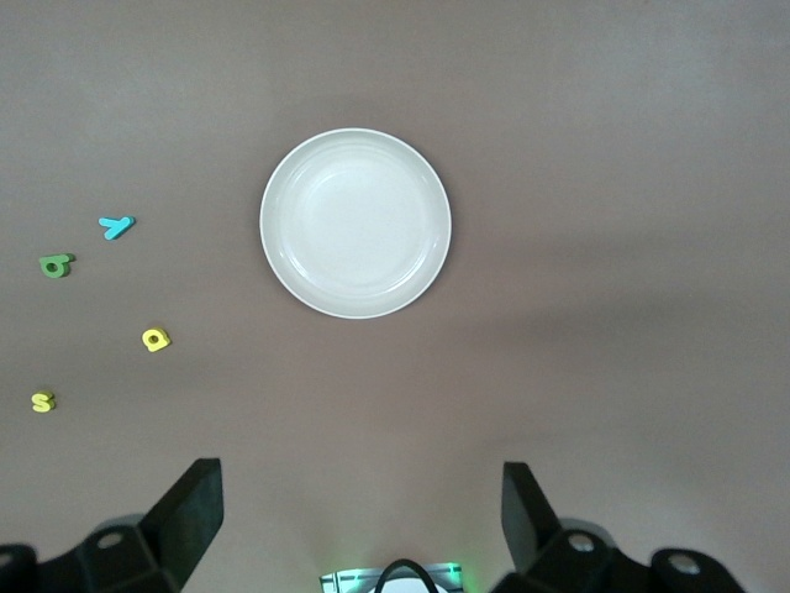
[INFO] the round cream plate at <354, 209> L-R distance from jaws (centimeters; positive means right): -3
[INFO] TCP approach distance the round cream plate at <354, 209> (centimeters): 36
